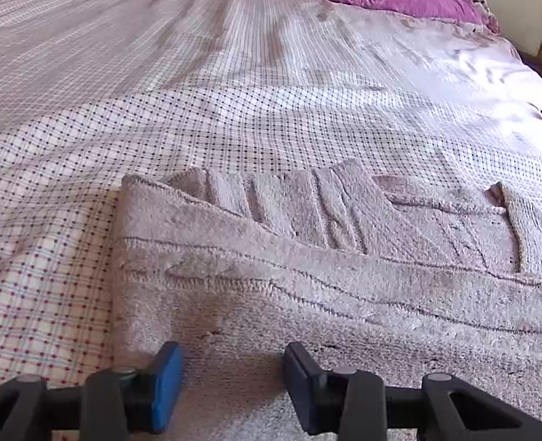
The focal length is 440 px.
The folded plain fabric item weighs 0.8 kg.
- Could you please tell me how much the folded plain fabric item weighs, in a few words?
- It weighs 0.8 kg.
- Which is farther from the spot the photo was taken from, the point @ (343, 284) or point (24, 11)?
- Point (24, 11).
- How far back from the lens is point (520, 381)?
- 0.183m.
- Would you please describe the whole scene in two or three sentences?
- A soft, folded piece of greyish-mauve fabric with visible seams lies on a pale cloth with a small checked pattern. Black gripper fingers, one with a blue part, reach in from the bottom edge. A bright magenta item is partly visible at the top right.
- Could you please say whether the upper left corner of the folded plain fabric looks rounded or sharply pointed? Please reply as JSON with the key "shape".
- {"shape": "rounded"}
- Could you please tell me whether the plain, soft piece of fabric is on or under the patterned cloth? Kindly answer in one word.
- On
